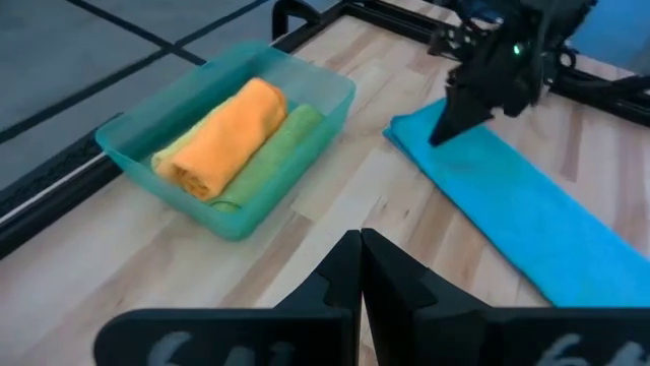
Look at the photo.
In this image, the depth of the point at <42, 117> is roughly 158.1 cm.
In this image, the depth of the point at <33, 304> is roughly 29.1 cm.
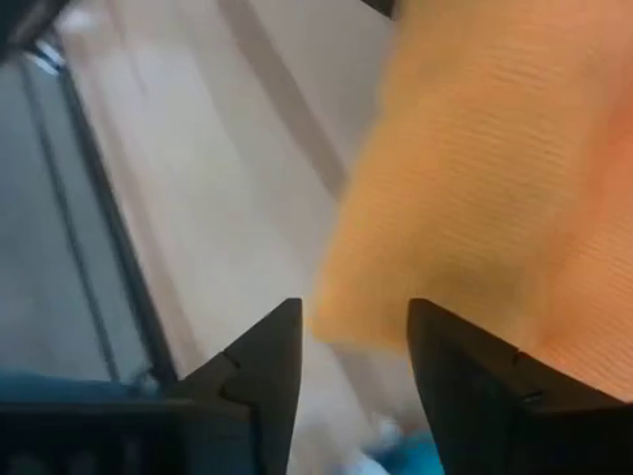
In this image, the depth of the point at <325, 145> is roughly 18.3 cm.
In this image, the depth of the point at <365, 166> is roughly 12.1 cm.
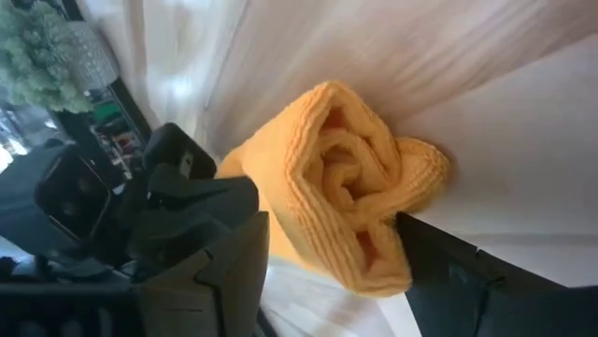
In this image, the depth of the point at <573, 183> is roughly 6.3 cm.
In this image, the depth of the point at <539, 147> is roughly 6.5 cm.
